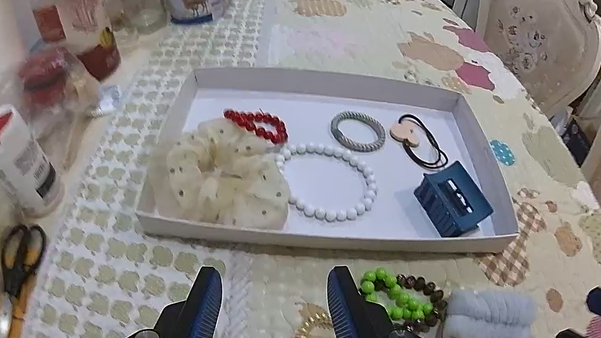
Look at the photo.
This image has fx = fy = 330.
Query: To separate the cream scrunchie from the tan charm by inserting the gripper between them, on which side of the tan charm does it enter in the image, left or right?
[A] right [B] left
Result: B
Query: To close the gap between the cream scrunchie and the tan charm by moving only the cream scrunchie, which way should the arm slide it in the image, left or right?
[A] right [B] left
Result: A
